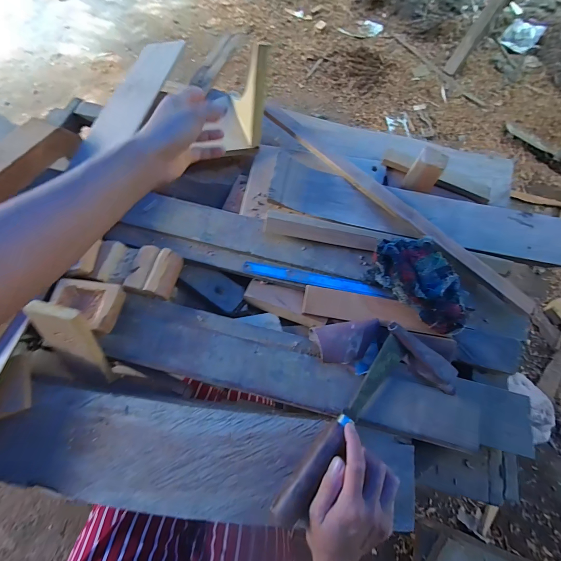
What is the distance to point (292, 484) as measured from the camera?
13.07 inches

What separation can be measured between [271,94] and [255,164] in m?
1.351

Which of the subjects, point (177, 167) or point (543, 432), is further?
point (543, 432)

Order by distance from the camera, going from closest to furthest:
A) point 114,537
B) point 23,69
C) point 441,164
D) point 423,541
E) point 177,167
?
point 177,167 → point 114,537 → point 441,164 → point 423,541 → point 23,69

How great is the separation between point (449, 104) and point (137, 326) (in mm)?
1944

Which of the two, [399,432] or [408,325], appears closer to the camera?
[399,432]

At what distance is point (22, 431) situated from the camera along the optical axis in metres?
0.356

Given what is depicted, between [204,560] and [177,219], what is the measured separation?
1.599 ft

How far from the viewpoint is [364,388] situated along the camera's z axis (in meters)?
0.378

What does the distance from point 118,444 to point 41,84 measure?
1.960 meters

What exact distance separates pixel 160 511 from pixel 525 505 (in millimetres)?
1227

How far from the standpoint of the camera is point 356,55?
5.680 feet

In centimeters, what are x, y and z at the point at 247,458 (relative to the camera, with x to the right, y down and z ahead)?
(-4.2, 22.6, 36.0)

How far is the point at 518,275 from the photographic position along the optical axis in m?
1.184

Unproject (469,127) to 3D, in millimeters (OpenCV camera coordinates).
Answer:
(999, -807, 1526)

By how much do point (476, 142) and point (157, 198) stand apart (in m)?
1.696

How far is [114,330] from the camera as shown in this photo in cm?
39.6

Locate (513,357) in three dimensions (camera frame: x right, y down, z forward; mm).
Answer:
(335, 112, 411)

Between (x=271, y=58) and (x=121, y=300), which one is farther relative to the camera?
(x=271, y=58)

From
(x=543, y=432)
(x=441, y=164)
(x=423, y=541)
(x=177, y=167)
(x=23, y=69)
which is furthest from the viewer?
(x=23, y=69)

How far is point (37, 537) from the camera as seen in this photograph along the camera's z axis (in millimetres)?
836

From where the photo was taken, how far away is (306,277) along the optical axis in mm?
451

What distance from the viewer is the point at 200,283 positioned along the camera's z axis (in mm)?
467
